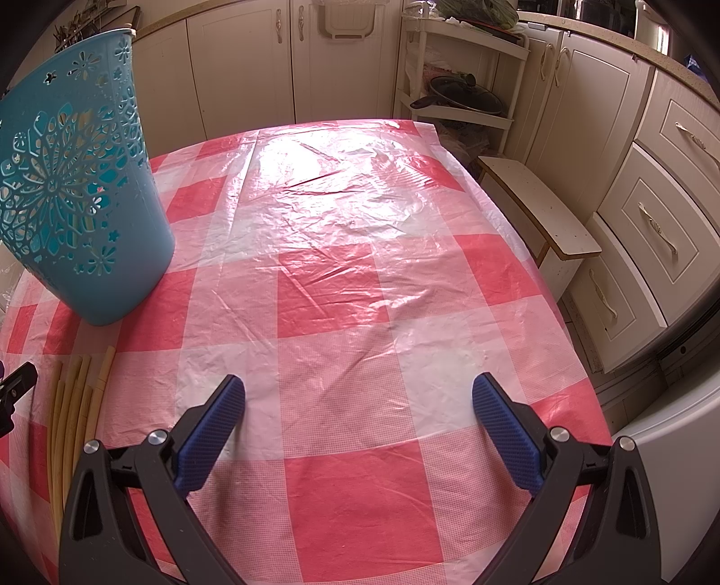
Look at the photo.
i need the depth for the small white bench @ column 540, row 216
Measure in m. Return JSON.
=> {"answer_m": 0.493}
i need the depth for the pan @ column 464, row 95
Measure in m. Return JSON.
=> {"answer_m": 0.692}
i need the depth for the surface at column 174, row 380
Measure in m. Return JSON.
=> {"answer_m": 0.113}
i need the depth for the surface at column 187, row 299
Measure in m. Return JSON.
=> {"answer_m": 0.141}
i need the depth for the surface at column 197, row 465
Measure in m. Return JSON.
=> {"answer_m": 0.063}
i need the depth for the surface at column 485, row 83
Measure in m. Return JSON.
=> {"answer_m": 0.720}
